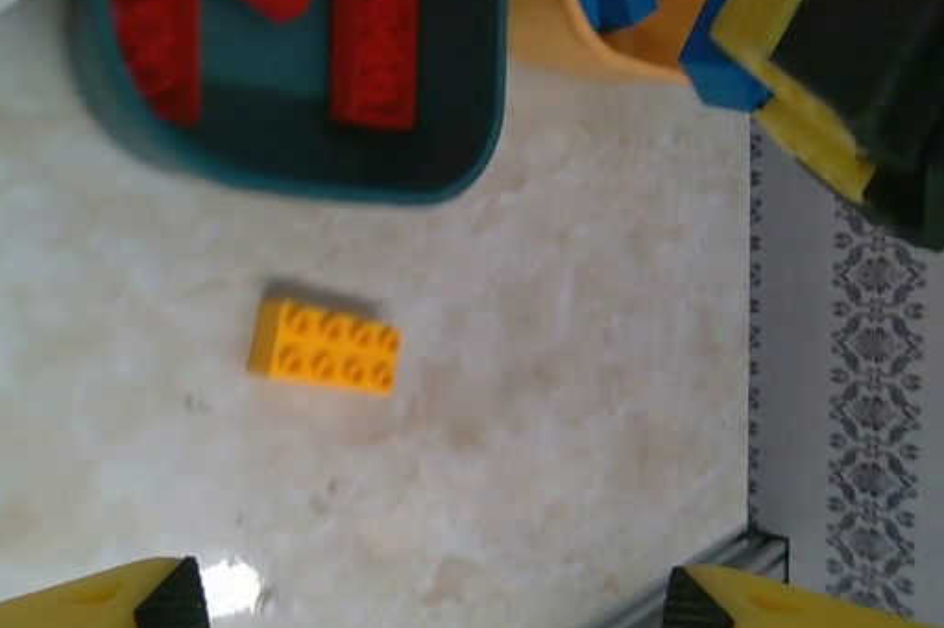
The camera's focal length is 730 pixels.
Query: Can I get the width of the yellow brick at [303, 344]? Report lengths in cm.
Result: 3.1 centimeters
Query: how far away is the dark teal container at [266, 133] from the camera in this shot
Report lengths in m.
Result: 0.299 meters
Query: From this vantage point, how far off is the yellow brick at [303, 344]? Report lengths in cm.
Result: 29.9 centimeters
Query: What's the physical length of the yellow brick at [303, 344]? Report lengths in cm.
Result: 6.4 centimeters
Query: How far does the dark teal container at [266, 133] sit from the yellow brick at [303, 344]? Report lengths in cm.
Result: 8.8 centimeters
